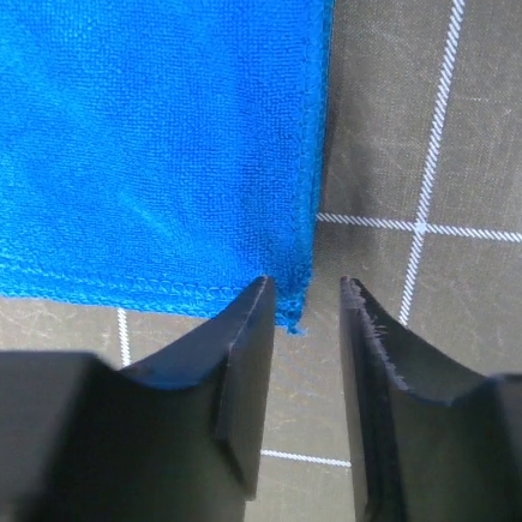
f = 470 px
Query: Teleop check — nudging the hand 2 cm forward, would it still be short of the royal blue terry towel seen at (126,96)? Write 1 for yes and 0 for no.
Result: 1
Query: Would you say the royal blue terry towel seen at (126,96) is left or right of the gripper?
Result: left
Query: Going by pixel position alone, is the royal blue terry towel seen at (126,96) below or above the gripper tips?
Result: above
